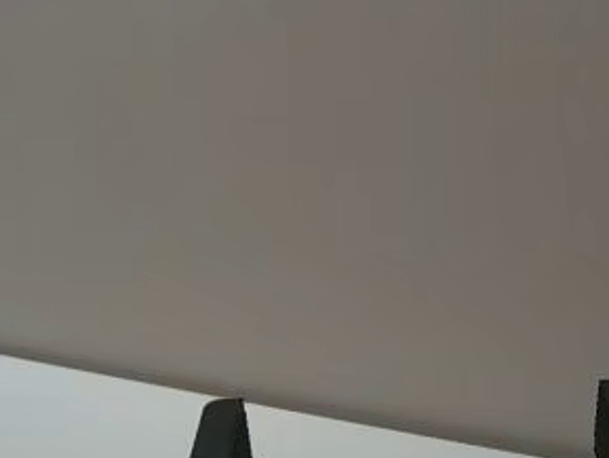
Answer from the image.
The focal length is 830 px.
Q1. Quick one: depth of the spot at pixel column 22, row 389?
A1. 510 millimeters

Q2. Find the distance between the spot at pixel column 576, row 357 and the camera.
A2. 408 millimeters

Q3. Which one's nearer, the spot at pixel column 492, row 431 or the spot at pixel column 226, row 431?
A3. the spot at pixel column 226, row 431

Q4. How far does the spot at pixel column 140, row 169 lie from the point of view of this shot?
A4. 459 millimeters

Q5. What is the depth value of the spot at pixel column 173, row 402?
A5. 495 millimeters

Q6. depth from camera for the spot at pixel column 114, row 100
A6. 444 millimeters

